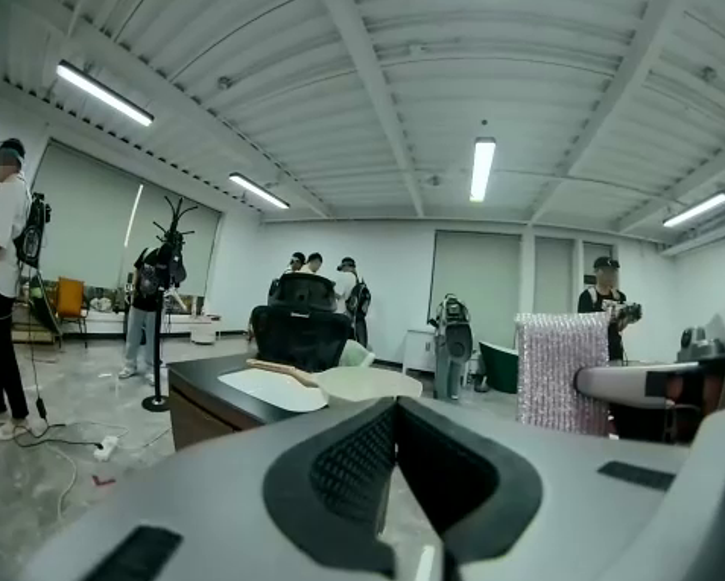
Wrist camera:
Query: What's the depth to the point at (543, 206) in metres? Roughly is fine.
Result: Approximately 2.6 m.
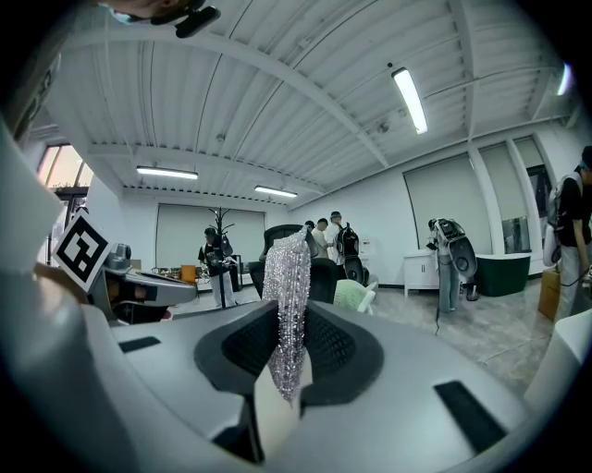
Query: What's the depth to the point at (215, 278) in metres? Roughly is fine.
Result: Approximately 2.2 m.
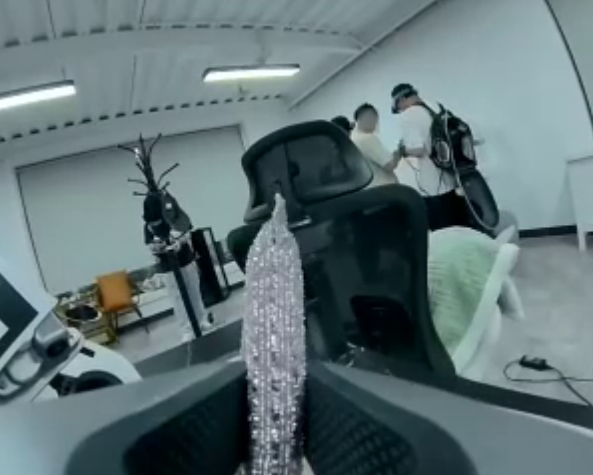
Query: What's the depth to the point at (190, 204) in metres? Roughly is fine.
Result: Approximately 4.1 m.
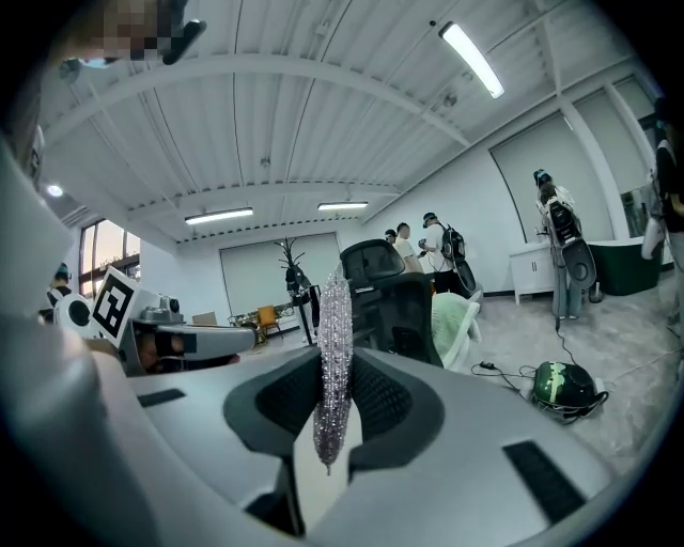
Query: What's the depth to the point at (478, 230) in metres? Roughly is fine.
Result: Approximately 2.4 m.
